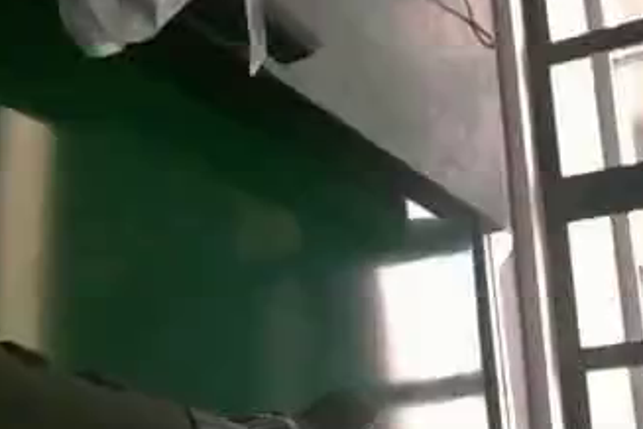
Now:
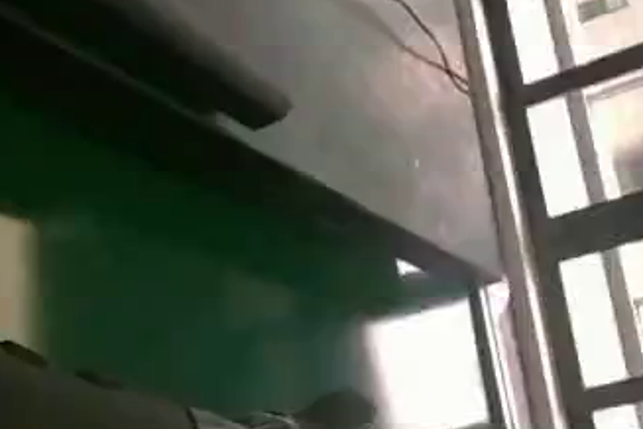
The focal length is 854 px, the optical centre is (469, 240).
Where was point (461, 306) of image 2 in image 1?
[464, 253]
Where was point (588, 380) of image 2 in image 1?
[585, 341]
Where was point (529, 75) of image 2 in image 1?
[557, 34]
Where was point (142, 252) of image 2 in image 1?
[168, 174]
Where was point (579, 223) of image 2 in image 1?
[591, 185]
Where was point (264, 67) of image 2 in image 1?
[297, 6]
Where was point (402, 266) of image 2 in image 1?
[411, 209]
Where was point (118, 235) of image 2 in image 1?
[147, 155]
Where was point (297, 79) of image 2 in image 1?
[327, 21]
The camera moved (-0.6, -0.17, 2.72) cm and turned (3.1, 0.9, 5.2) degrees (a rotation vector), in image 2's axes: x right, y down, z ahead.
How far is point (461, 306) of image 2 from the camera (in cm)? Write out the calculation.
Same point in image 1: (464, 253)
Lens distortion: small
Without the rotation = (464, 253) rotated by (-3.1, -0.9, -5.2) degrees = (454, 300)
Parallax in x = 454 - 461 = -7 px, too small to triangulate
Depth by eye ≈ 83.4 cm
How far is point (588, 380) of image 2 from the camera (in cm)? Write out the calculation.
Same point in image 1: (585, 341)
Lens distortion: small
Without the rotation = (585, 341) rotated by (-3.1, -0.9, -5.2) degrees = (583, 377)
Parallax in x = 583 - 588 = -5 px, too small to triangulate
Depth by eye ≈ 306.6 cm
